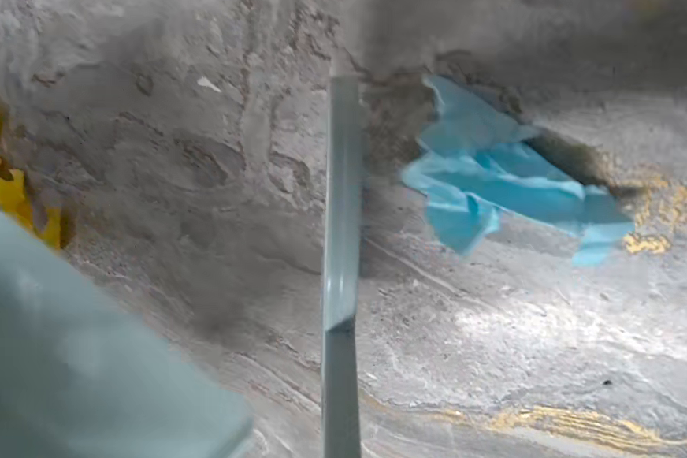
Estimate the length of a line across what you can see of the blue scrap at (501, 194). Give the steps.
Physical size ≈ 7.6 cm
Edge pixels: (419, 145), (606, 256)
Size in the image = √((606 − 419)² + (256 − 145)²) = 217 px
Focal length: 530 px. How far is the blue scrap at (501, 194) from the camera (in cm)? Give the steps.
Distance from the camera = focal length × physical size / size in the image = 530 × 7.6 / 217 = 18.6 cm
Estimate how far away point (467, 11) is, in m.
0.176
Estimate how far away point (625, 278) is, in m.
0.175
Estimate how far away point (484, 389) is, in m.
0.223
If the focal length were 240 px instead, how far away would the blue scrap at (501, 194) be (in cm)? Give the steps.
Distance from the camera = focal length × physical size / size in the image = 240 × 7.6 / 217 = 8.4 cm
